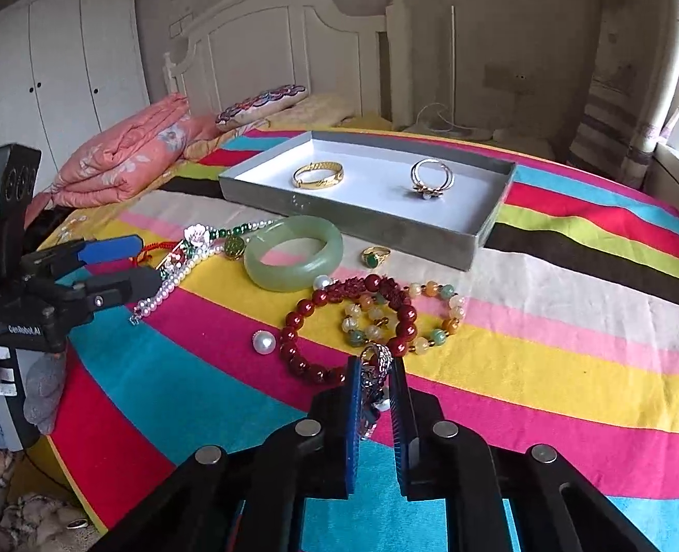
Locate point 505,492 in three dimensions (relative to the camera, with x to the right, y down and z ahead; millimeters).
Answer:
(40, 54, 58)

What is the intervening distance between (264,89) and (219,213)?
51.92 inches

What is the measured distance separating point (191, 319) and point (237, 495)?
18.1cm

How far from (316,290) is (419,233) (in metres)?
0.084

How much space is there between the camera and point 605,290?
0.612 ft

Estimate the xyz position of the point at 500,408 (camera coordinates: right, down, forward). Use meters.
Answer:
(0.084, 0.069, 0.141)

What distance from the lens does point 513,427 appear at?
132 mm

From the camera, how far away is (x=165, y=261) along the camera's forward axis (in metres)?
0.260

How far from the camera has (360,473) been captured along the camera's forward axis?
0.129 metres

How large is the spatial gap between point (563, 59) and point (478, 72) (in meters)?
0.325

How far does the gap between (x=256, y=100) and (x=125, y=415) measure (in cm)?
115.4

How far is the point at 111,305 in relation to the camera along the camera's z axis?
0.466 ft

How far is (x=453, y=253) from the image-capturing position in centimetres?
21.7

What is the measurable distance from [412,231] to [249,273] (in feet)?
0.412

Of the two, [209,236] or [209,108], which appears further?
[209,108]

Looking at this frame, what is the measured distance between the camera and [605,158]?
0.555m

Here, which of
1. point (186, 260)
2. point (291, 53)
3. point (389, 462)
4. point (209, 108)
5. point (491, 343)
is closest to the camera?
point (389, 462)

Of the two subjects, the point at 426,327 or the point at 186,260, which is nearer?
the point at 426,327

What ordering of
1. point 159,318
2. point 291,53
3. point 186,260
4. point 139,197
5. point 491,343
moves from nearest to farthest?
point 491,343
point 159,318
point 186,260
point 139,197
point 291,53

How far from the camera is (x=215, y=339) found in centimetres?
20.4

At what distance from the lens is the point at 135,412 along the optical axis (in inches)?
6.47

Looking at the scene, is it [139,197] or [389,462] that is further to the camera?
[139,197]

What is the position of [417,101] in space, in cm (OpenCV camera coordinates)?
(28.6, -67.8, 107.6)
